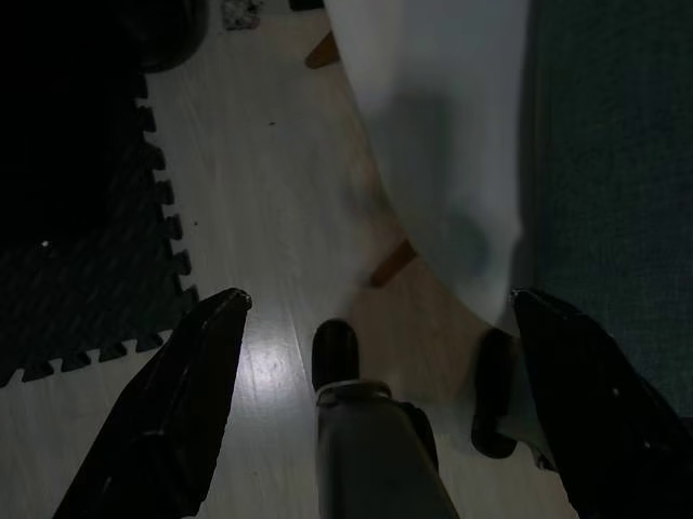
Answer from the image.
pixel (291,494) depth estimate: 59.9cm
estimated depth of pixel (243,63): 64.5cm
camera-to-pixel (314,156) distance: 64.3cm
